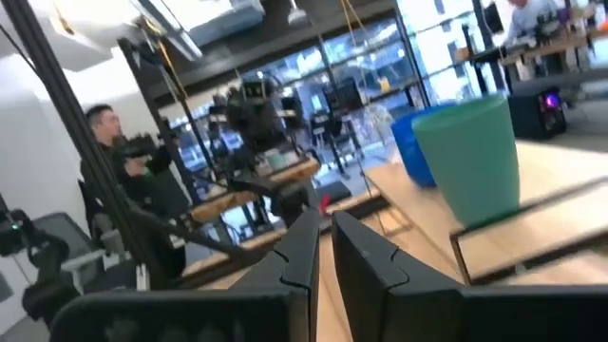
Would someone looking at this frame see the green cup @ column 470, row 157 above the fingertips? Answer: yes
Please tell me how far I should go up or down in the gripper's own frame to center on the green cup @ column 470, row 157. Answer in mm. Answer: down: 21
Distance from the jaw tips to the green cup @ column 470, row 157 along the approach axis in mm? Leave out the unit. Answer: 137
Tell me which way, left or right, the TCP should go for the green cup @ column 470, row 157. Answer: right
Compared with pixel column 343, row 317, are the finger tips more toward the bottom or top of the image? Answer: top
